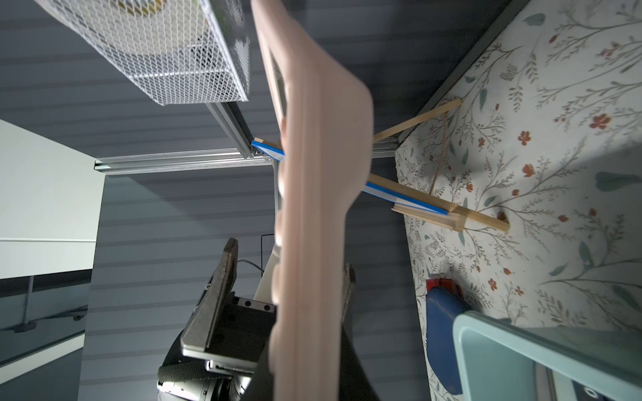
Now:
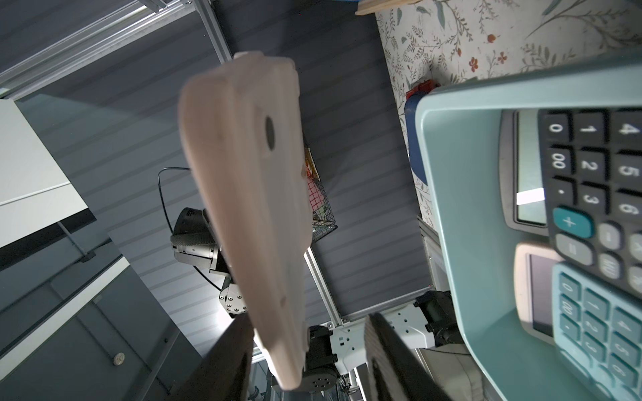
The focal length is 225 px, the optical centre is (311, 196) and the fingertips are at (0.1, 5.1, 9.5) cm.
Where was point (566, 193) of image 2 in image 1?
out of view
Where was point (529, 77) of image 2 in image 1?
[570, 354]
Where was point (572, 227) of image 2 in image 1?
out of view
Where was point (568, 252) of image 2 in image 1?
out of view
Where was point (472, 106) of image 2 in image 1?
[513, 348]
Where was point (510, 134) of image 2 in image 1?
[546, 384]
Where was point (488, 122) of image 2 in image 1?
[520, 362]
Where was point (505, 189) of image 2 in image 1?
out of view
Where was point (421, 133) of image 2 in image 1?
[459, 345]
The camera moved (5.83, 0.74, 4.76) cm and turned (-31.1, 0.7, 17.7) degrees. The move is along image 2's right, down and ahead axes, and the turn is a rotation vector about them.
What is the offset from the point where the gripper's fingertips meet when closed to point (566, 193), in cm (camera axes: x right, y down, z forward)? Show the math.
Same point in image 1: out of view, so can't triangulate
Depth ≈ 15.4 cm
Right of the camera = (x - centre x) × depth / focal length = (566 - 311) × 15.4 / 225 = 17.5 cm
Down from the camera = (y - centre y) × depth / focal length = (193 - 196) × 15.4 / 225 = -0.2 cm
Offset = (right, down, depth) - fingertips = (17.5, -0.2, 15.4) - (0.1, 5.1, 9.5) = (17.4, -5.3, 5.9) cm
Between the fingers? no
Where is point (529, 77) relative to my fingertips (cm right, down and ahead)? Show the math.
Same point in image 1: (570, 354)
Lens distortion: small, but non-square pixels can throw off triangulation
Depth ≈ 9.7 cm
Right of the camera ≈ 9.5 cm
Down from the camera ≈ -4.8 cm
Offset = (right, down, depth) - fingertips = (9.5, -4.8, 9.7) - (0.1, 5.1, 9.5) = (9.4, -9.9, 0.2) cm
Between the fingers? no
